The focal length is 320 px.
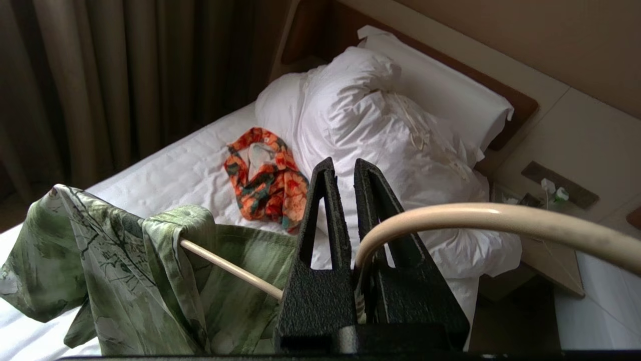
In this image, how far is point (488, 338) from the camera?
5.686 ft

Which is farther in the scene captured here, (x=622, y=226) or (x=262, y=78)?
(x=262, y=78)

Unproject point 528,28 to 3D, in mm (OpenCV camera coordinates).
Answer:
(847, -633, 1306)

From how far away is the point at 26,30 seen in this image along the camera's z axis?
1334mm

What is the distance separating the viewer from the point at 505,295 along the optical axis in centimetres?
175.1

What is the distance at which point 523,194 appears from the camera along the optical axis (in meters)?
1.74

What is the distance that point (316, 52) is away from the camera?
169.7 centimetres

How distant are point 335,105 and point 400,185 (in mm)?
327

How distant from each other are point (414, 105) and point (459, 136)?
0.885 ft

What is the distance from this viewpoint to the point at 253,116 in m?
1.38

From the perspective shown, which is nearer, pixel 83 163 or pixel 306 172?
pixel 306 172

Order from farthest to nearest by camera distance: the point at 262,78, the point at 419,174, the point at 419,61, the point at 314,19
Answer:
1. the point at 262,78
2. the point at 314,19
3. the point at 419,61
4. the point at 419,174

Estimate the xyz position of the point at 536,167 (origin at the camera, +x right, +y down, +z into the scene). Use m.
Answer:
(1.106, -0.078, 1.648)

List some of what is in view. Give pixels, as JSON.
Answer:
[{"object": "hanger", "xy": [481, 221]}]

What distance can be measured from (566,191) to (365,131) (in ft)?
4.25

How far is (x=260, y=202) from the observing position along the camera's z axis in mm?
1011

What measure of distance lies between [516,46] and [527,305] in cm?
142.6

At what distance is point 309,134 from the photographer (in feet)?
3.66
